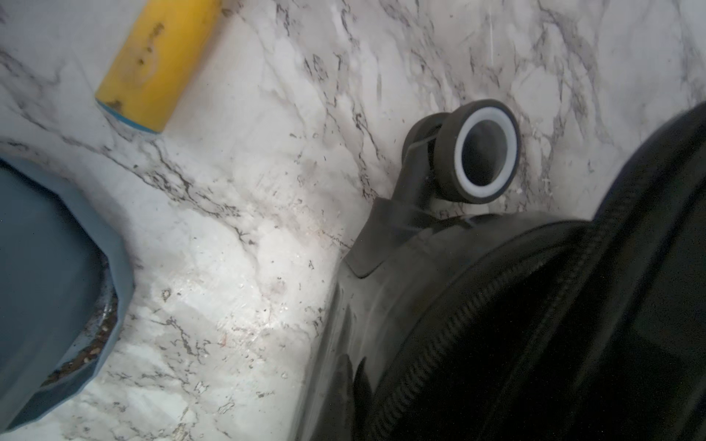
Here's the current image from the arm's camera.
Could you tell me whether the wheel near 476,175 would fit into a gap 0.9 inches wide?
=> No.
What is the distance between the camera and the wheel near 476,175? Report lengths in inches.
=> 5.3
